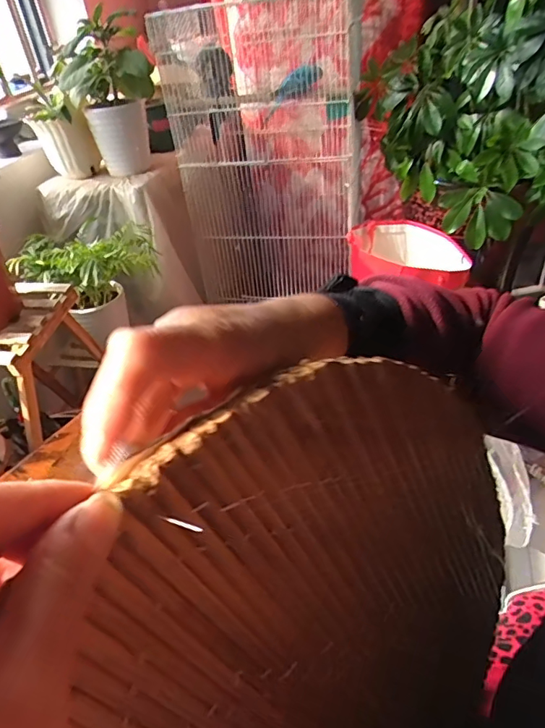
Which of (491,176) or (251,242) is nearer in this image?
(491,176)

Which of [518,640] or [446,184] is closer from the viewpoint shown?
[518,640]

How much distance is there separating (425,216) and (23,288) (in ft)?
3.158

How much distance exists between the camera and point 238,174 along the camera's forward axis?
1.252m

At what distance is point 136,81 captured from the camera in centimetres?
114.8

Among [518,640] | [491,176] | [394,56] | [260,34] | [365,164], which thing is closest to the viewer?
[518,640]

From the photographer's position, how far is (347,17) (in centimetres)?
121.4

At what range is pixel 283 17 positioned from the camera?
127.3 centimetres

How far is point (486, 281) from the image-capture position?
4.825 ft

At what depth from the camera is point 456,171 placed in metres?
1.163

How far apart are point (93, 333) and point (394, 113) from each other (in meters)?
0.929

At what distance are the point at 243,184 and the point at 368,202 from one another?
0.497m

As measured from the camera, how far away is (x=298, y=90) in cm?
111.9

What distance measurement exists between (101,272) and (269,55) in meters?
0.833

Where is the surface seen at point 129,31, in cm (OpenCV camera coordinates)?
(-34.7, -80.6, 118.7)

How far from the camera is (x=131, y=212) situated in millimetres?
1255

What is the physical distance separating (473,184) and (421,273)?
0.870 feet

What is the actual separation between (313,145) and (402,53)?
1.226ft

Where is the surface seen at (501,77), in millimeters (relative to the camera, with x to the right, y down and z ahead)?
(486, -607, 1039)

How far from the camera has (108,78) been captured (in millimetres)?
1219

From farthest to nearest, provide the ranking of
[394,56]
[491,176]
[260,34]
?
[260,34]
[394,56]
[491,176]

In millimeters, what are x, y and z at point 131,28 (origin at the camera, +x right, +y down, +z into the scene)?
(-342, -811, 1184)
